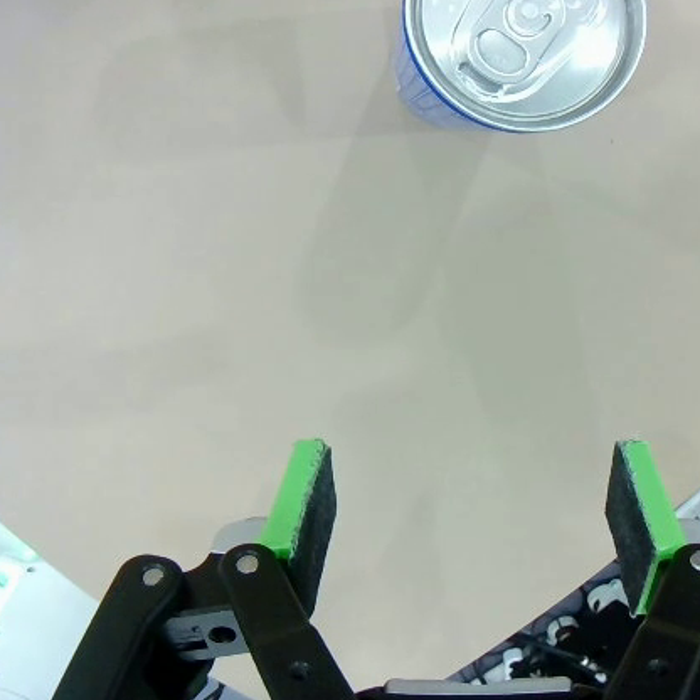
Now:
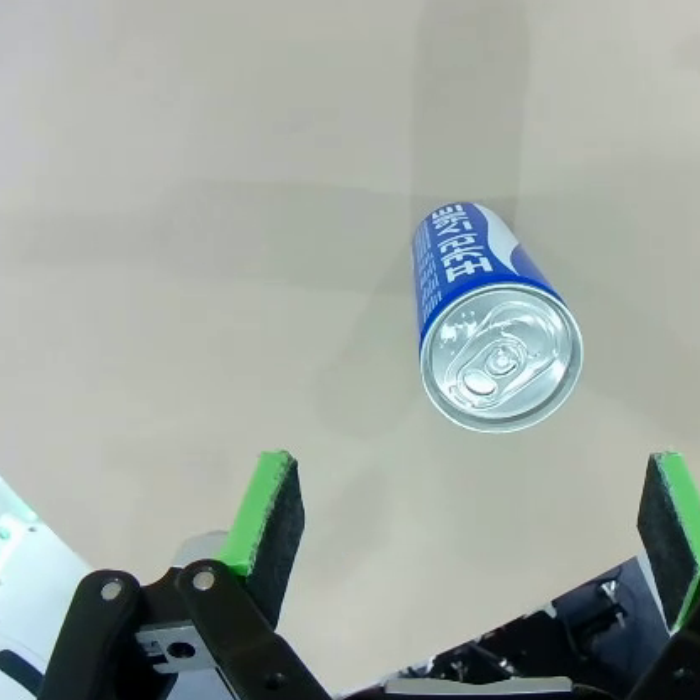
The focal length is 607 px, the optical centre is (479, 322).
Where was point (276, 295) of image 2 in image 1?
[237, 161]
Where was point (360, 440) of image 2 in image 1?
[369, 340]
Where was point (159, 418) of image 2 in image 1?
[117, 359]
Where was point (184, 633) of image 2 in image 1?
on the gripper
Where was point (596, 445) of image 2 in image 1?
[667, 304]
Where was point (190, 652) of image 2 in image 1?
on the gripper
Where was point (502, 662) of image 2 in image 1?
[583, 660]
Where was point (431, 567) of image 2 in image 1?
[488, 512]
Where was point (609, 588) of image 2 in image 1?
hidden
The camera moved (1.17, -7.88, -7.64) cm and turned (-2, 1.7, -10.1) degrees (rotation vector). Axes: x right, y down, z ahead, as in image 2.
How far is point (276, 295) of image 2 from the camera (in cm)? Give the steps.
Match in image 1: (237, 161)
Lens distortion: too large to triangulate
Estimated depth ≈ 30.6 cm
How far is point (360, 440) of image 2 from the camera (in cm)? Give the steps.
Match in image 1: (369, 340)
Lens distortion: small
With the camera's turn undone = (369, 340) rotated by (2, -1.7, 10.1) degrees = (351, 298)
Shift in y = 298 - 440 = -142 px
Pixels from centre = 298 - 322 = -24 px
Depth = (focal length × move down - pixels from centre × move ahead) / shift = (607 × (-7.88) - (-24) × (-7.64)) / (-142) = (-4783.16 - 183.36) / (-142) = -4966.52 / (-142) = 35.0 cm
